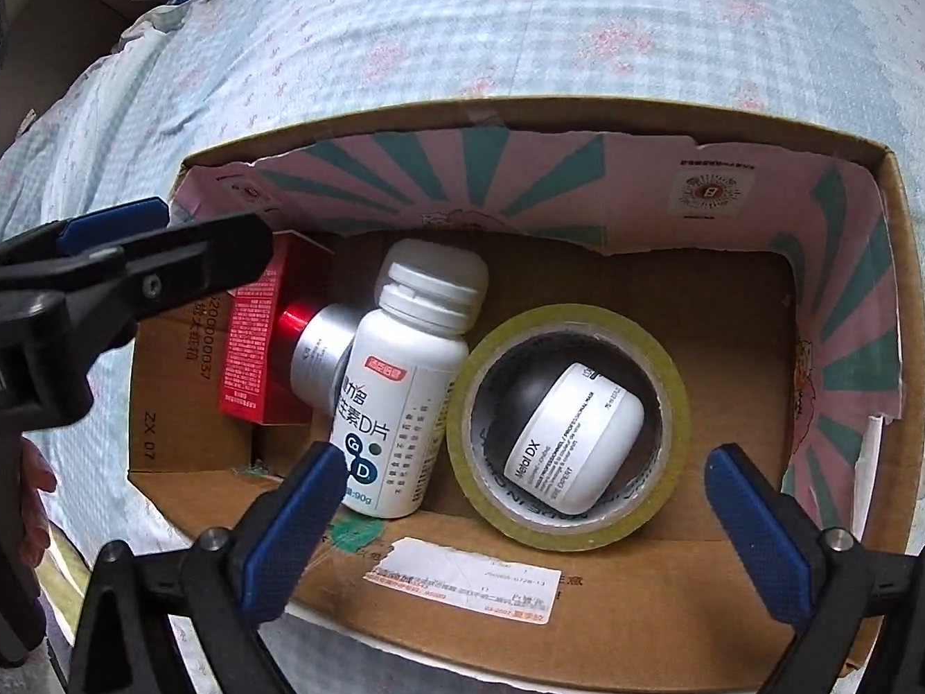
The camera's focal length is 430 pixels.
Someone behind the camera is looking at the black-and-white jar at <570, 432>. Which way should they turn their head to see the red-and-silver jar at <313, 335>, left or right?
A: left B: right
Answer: A
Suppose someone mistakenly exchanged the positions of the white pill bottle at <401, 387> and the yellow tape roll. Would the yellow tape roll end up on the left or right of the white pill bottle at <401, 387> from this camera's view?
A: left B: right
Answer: A
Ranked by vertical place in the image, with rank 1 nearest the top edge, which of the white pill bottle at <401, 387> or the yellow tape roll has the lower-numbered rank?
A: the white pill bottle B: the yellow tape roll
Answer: A
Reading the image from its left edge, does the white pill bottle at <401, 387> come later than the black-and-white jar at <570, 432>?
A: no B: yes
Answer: A
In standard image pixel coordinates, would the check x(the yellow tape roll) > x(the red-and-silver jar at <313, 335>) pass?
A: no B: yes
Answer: B
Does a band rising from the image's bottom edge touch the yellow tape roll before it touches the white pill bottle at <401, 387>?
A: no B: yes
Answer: B
